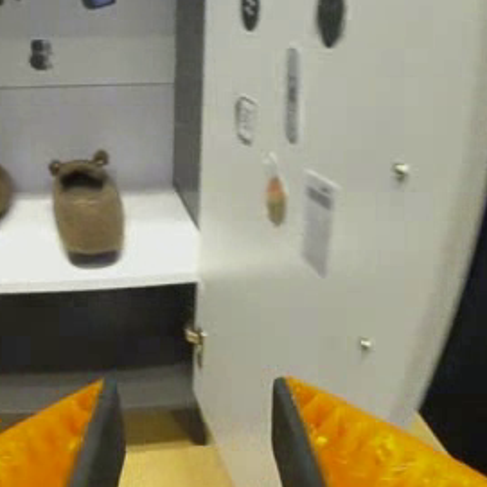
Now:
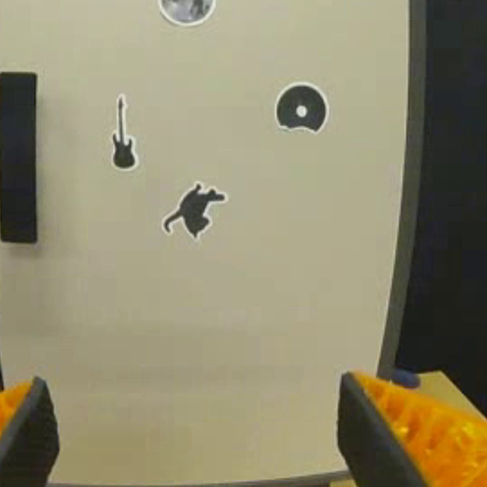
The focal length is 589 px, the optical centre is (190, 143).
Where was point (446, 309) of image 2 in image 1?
hidden
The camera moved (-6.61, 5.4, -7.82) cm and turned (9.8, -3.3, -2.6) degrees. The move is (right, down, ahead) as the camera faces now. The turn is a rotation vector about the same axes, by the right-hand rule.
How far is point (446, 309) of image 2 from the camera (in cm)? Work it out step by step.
Match in image 1: hidden, so can't triangulate
Depth by eye ~ 108.2 cm
